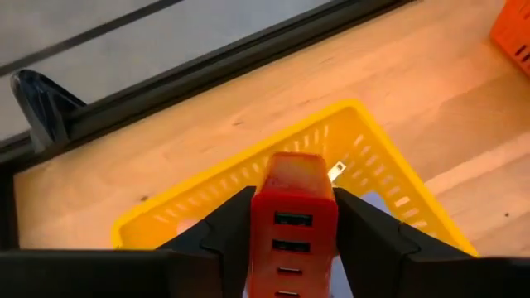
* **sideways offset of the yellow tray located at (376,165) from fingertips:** 2.1 in to the right
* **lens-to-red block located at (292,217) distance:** 3.0 in
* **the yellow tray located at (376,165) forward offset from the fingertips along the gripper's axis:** 1.9 in
